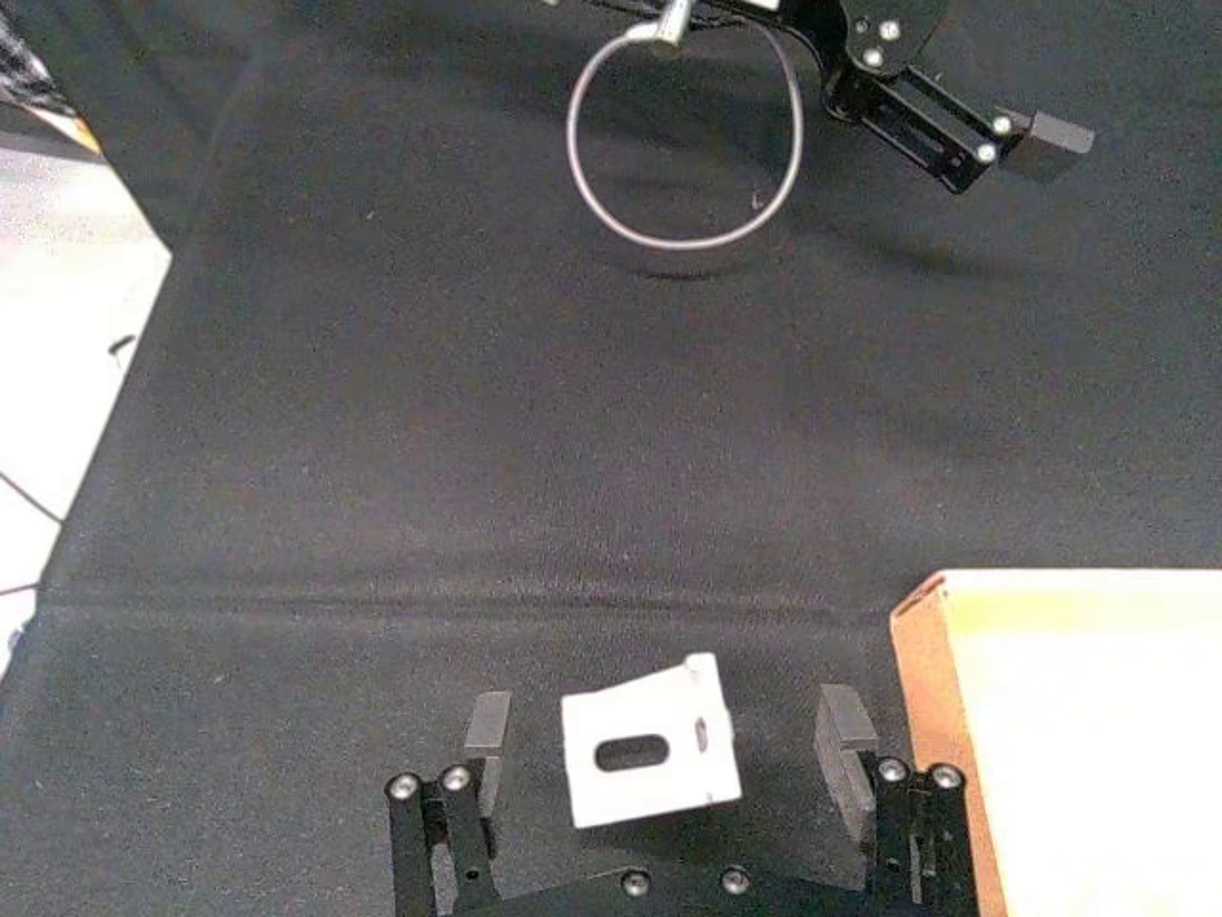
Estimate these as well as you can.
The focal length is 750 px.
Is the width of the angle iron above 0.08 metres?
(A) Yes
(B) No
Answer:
B
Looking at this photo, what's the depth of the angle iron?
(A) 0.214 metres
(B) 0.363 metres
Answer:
A
